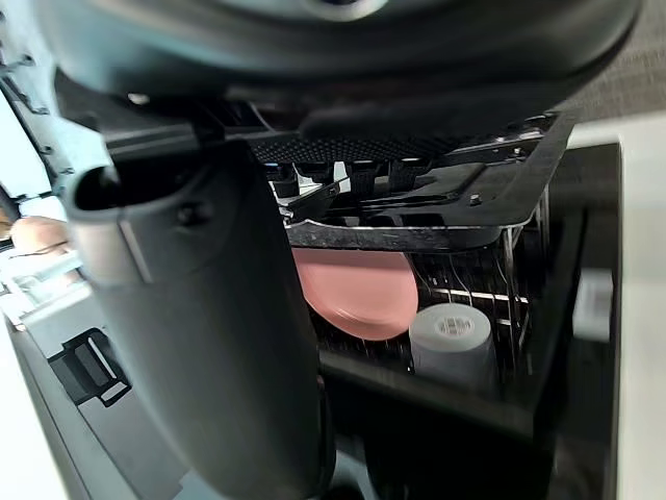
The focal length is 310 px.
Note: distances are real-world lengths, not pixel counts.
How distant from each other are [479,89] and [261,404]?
66 millimetres

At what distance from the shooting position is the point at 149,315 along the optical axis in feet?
0.17

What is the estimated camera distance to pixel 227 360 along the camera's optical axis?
0.06m

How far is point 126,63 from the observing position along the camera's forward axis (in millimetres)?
43

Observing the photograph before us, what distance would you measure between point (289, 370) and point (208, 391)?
16mm

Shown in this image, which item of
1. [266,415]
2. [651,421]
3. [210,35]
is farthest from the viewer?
[651,421]

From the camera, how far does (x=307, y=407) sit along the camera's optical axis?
71 millimetres

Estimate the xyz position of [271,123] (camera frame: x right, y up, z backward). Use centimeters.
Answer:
(-1.1, 2.2, -5.3)

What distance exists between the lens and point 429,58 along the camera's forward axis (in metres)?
0.04

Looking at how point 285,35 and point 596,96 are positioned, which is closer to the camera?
point 285,35

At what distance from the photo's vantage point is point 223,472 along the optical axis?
0.207 ft

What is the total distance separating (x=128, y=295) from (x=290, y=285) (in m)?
0.03

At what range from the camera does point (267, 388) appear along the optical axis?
0.06 m

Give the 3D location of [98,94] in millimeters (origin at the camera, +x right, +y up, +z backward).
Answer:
(-37, 25, -48)

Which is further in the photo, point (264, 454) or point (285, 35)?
point (264, 454)

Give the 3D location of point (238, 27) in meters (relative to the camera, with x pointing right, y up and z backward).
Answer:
(-0.012, 0.028, -0.039)

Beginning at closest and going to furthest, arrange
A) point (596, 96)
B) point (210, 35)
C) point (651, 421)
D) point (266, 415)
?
point (210, 35) → point (266, 415) → point (651, 421) → point (596, 96)

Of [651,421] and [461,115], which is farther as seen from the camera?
[651,421]

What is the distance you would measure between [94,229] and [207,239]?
1.5cm

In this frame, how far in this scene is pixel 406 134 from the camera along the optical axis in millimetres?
58

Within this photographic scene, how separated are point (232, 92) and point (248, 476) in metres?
0.07

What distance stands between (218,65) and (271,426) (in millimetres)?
63

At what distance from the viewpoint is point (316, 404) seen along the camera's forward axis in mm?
75
